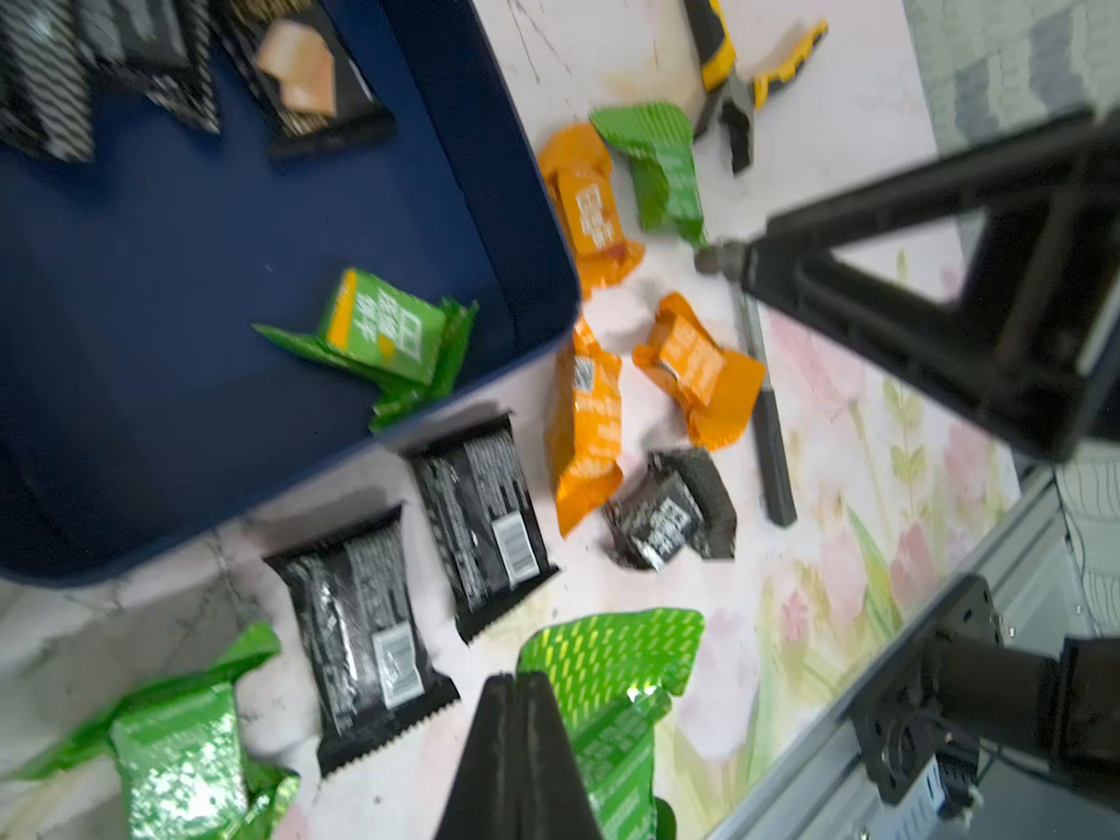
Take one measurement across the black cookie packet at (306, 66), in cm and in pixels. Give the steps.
True size ≈ 4.0 cm
Opposite edges: (250, 90), (346, 50)
Size in the image = √((346 - 250)² + (90 - 50)²) = 104 px
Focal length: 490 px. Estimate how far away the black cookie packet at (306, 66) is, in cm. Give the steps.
Depth = focal length · true size / size in the image = 490 · 4.0 / 104 = 18.8 cm
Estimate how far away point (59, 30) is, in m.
0.15
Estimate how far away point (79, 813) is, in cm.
15.4
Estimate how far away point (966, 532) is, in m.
0.42
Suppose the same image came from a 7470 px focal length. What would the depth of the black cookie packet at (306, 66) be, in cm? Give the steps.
Depth = focal length · true size / size in the image = 7470 · 4.0 / 104 = 287.3 cm
